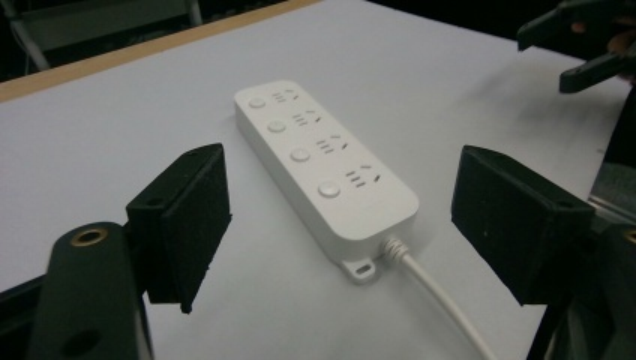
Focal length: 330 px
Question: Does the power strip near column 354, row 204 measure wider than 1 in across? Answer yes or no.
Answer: Yes

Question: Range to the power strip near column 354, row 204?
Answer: 0.217 m

